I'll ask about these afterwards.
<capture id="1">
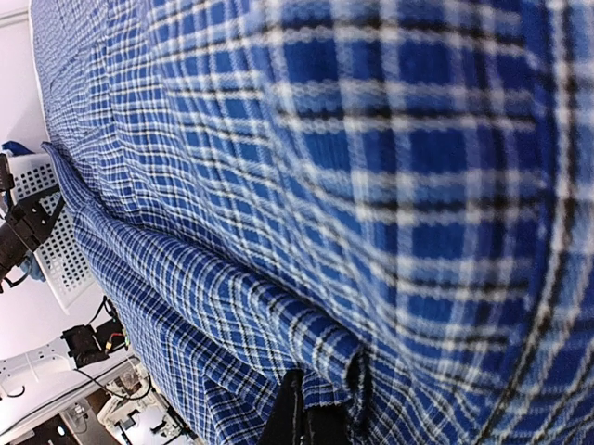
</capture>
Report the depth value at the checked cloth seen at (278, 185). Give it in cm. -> 7.7 centimetres from the camera.
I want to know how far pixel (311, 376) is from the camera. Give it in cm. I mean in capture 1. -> 8.5 centimetres from the camera.
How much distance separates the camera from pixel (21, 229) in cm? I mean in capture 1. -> Around 31.1 centimetres.
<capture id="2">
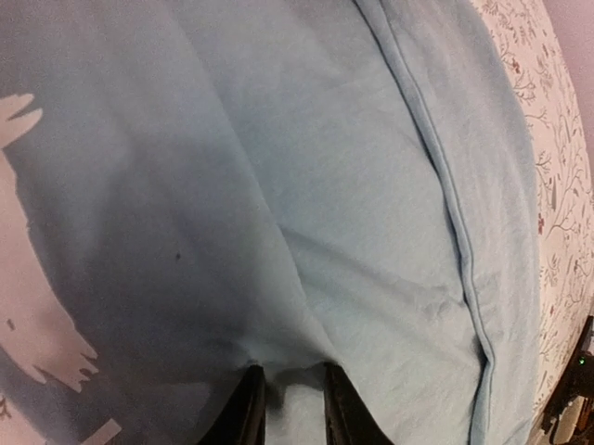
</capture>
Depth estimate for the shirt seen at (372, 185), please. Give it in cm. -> The shirt seen at (372, 185) sits about 11.6 centimetres away.
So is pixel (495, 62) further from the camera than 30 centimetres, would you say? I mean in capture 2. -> No.
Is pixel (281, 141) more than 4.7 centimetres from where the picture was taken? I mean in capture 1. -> Yes.
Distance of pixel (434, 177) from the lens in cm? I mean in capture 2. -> Pixel (434, 177) sits about 13.3 centimetres away.
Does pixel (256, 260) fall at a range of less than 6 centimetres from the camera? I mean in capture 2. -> No.
